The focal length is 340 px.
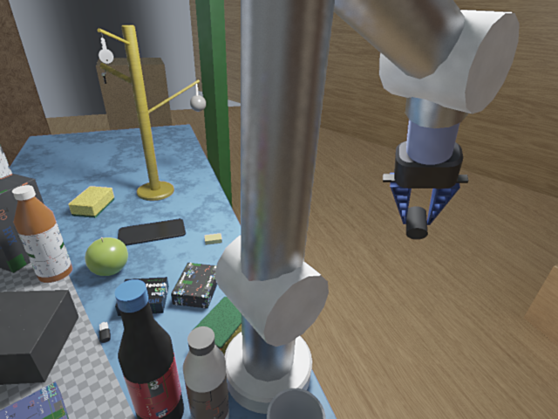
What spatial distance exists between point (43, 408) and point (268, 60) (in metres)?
0.51

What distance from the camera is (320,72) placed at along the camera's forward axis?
0.29m

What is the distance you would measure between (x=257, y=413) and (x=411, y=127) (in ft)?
1.47

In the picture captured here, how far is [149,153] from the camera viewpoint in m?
0.92

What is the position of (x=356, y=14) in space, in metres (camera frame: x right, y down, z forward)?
(0.068, -0.171, 0.303)

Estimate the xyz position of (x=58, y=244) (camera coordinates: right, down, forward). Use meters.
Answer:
(-0.422, 0.068, 0.661)

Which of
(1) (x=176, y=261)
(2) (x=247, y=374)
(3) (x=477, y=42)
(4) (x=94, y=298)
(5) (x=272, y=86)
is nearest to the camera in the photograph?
(5) (x=272, y=86)

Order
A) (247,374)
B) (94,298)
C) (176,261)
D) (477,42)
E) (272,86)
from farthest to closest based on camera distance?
(176,261), (94,298), (247,374), (477,42), (272,86)

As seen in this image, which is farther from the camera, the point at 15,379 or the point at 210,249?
the point at 210,249

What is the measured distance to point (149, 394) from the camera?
0.40m

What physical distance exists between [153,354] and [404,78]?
0.42m

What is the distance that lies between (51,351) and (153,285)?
0.18 metres

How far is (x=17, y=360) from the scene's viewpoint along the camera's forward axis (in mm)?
476

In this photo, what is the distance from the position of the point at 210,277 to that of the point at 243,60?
0.47 m

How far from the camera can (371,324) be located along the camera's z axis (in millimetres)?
1707

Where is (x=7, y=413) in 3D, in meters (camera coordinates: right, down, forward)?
(-0.348, 0.261, 0.442)

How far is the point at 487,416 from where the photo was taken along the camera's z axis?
1341mm

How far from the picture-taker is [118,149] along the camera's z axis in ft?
4.15

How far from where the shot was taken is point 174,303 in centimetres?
63.9

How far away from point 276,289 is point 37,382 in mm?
409

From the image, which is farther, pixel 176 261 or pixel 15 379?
pixel 176 261

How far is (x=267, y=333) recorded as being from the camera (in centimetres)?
38.3

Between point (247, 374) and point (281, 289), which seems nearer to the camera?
point (281, 289)
